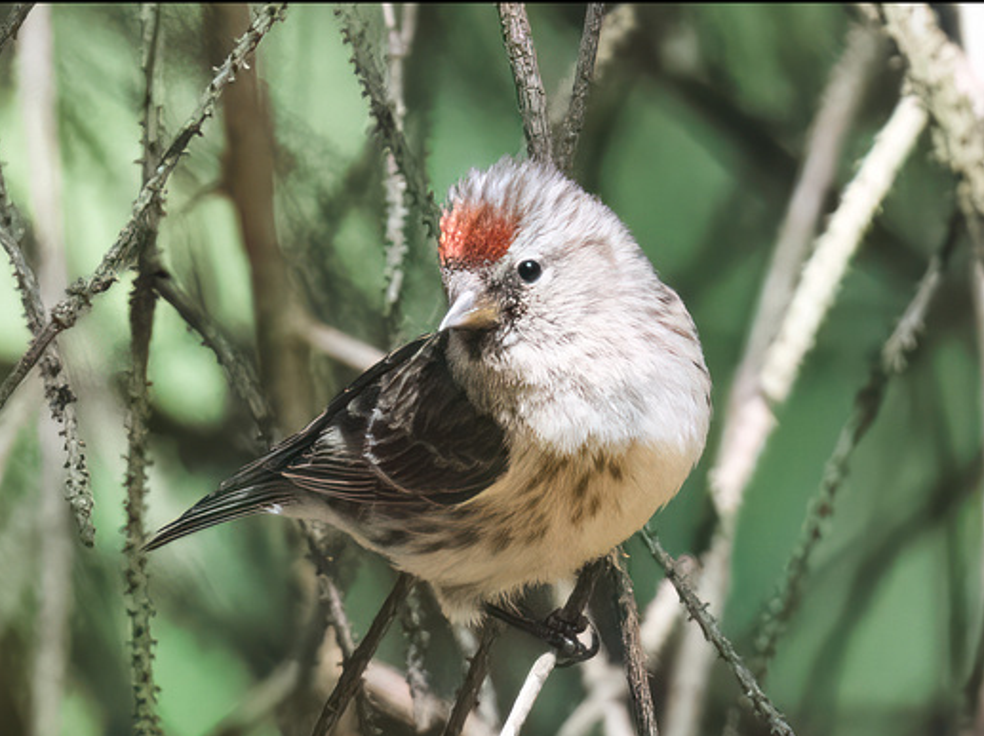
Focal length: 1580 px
How broad is the bird (millimetres)? Reply in plain English.
I'd put it at 60 millimeters.
Give me the range from the camera to the thin twig at pixel <830, 495>. [millimetres] Reply in plain English.
Maybe 374 millimeters.
Please compute the straight-line distance between the branch at pixel <741, 670> and the bird at pixel <503, 407>. [millimetres] Reply in plain English.
About 62 millimeters apart.
